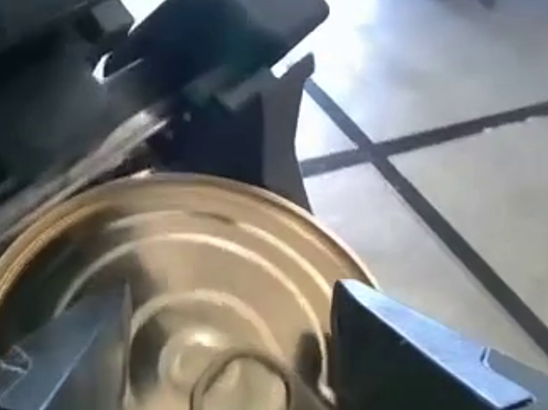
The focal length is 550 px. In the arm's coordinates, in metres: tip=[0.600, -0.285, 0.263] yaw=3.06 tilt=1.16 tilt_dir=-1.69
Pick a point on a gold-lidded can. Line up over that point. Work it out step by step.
Gold-lidded can: pixel (163, 244)
Where the gripper would land: (242, 326)
Gap right in the image: about -0.017 m
Gap up in the image: about 0.017 m
Image right, in the arm's axes = (cos(yaw), sin(yaw)) = (cos(3.06), sin(3.06)) = (-0.997, 0.082)
Image up, in the arm's axes = (-sin(yaw), cos(yaw)) = (-0.082, -0.997)
Move = gap right * image right + gap up * image up = -0.017 * (-0.997, 0.082) + 0.017 * (-0.082, -0.997) = (0.016, -0.018) m
Target = tip + move = (0.600, -0.285) + (0.016, -0.018) = (0.616, -0.303) m
Distance to move = sqrt(0.016^2 + (-0.018)^2) = 0.024 m
Already lined up (within 0.02 m)? 0.024 >= 0.02, so no
